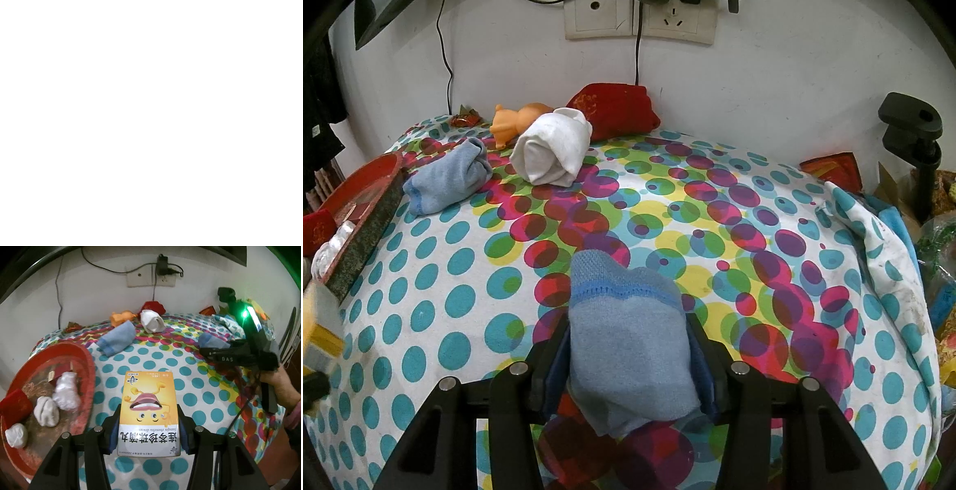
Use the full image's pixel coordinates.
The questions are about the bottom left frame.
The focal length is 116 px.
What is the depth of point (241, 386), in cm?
17.9
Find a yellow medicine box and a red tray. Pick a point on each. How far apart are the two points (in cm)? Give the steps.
Yellow medicine box: at (149, 411), depth: about 9.4 cm
Red tray: at (56, 351), depth: about 23.9 cm
Gap in the image plane: about 27.4 cm
Depth gap = 23.9 - 9.4 = 14.5 cm
Distance = sqrt(gap in the image plane^2 + depth gap^2) = sqrt(27.4^2 + 14.5^2) = 31.0 cm
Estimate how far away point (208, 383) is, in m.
0.194
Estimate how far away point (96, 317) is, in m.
0.357
